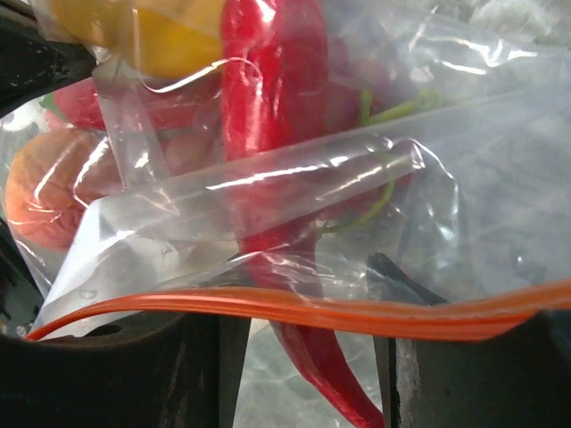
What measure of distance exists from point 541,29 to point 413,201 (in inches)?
2.87

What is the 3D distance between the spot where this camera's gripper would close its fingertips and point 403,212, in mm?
43

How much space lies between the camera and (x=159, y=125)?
165 millimetres

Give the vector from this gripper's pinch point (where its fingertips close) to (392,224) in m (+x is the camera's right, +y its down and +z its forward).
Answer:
(0.035, -0.014, 0.010)

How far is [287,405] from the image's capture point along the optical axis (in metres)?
0.216

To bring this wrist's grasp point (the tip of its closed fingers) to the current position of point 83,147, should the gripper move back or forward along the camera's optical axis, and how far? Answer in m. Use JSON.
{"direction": "forward", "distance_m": 0.048}

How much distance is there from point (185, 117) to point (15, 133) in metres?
0.201

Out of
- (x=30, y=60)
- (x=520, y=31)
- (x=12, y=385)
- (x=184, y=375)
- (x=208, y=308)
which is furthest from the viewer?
(x=30, y=60)

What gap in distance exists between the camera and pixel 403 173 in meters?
0.147

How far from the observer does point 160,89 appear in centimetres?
15.6

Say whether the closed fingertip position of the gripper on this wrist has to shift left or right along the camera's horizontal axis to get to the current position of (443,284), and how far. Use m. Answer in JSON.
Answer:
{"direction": "right", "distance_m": 0.055}

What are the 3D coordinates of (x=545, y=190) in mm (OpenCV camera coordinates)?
(91, -8, 127)

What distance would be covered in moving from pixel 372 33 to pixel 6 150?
0.945ft

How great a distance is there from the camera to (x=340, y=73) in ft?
0.512

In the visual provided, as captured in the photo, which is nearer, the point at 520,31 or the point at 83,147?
the point at 520,31

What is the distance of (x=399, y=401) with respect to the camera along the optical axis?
0.075m

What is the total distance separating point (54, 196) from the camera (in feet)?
0.656

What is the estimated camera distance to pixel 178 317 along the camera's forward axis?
0.278 ft

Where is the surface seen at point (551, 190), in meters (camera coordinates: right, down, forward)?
(0.093, -0.008, 0.125)

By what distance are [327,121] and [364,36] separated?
0.038 metres

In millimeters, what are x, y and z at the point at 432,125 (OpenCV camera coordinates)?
(56, -34, 141)

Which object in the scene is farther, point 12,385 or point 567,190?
point 567,190

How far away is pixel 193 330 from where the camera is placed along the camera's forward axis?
0.079m

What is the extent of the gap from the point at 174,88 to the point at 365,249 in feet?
0.332

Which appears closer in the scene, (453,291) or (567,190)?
(567,190)

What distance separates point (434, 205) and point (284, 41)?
3.25 inches

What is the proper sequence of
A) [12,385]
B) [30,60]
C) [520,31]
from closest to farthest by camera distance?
[12,385] → [520,31] → [30,60]
